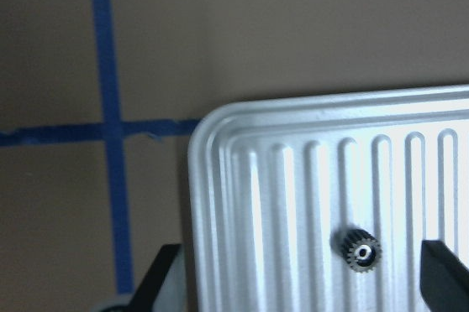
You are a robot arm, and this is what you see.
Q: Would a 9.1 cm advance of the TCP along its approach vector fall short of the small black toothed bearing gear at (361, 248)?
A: no
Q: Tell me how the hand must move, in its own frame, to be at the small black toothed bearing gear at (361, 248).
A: 41 mm right, then 29 mm down, then 63 mm forward
